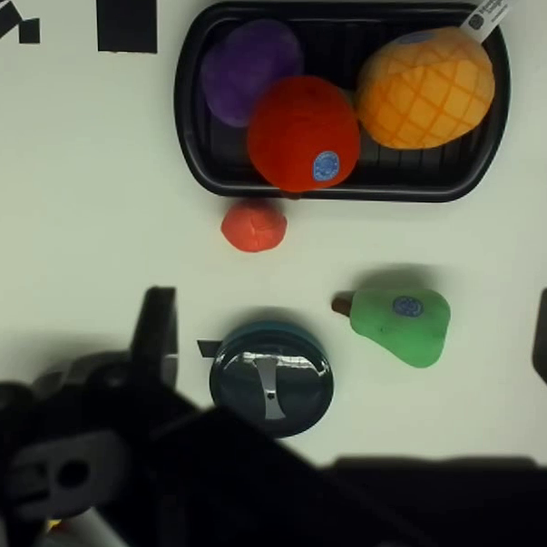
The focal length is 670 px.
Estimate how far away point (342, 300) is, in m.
0.595
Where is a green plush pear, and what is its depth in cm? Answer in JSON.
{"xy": [400, 317], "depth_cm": 54.3}
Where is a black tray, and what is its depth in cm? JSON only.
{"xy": [344, 30], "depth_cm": 51.7}
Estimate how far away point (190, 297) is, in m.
0.616
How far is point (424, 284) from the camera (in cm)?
59.0
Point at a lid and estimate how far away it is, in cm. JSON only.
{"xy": [271, 379], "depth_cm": 59.8}
